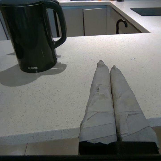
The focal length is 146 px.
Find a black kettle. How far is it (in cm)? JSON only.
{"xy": [30, 36], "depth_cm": 45.4}
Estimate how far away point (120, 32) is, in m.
1.16
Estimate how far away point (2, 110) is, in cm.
37.7
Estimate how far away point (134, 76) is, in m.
0.49
